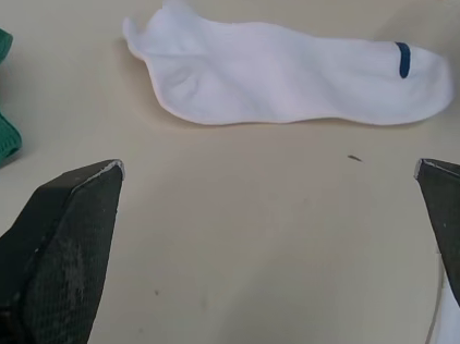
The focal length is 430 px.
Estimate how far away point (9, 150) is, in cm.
17.0
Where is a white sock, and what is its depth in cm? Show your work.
Pixel: (216, 72)
Edges: (130, 48), (438, 112)
Size in the image = sqrt((438 - 130)**2 + (112 - 48)**2) = 315 px
Physical size ~ 19.5 cm
Distance = focal length * physical size / size in the image = 430 * 19.5 / 315 = 26.6 cm
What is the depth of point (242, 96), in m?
0.239
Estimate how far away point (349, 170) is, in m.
0.221
